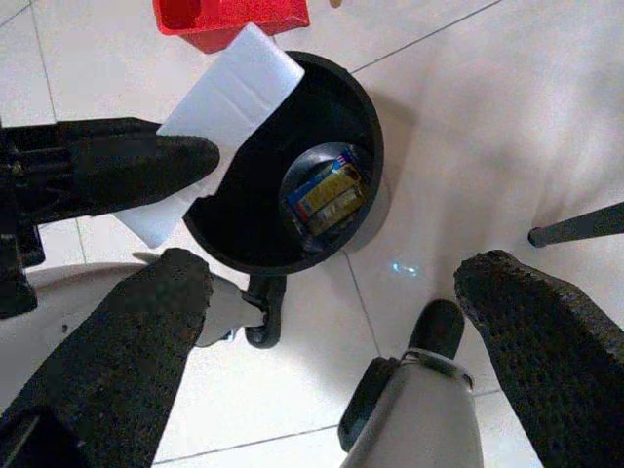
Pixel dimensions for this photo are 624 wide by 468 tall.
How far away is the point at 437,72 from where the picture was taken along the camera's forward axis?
612mm

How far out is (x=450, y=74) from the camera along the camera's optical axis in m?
0.606

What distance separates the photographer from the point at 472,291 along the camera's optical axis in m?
0.099

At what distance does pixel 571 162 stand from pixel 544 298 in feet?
1.941

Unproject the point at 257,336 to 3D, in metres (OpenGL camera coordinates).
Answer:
(-0.091, -0.181, -0.657)

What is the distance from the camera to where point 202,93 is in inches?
7.27

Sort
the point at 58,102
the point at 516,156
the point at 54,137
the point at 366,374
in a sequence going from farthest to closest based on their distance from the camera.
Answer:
the point at 58,102 → the point at 516,156 → the point at 366,374 → the point at 54,137

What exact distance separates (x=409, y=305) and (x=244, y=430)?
0.375 metres

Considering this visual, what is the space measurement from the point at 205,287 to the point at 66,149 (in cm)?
8.1

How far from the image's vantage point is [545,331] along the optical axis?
0.241ft

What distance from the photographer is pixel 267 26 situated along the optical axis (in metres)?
0.678

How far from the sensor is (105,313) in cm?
7.2

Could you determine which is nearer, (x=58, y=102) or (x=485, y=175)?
(x=485, y=175)

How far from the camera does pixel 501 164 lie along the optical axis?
0.582 m

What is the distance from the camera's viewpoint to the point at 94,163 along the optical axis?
142mm

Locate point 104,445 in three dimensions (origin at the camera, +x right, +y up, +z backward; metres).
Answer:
(-0.032, -0.034, -0.060)

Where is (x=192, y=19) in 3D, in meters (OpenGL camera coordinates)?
(-0.227, 0.399, -0.736)

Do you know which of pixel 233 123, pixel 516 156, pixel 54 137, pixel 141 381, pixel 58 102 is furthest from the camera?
pixel 58 102

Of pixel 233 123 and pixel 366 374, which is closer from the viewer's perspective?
pixel 233 123

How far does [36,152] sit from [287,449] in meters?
0.664

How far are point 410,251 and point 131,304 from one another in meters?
0.575

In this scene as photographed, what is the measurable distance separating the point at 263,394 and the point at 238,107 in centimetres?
60.6
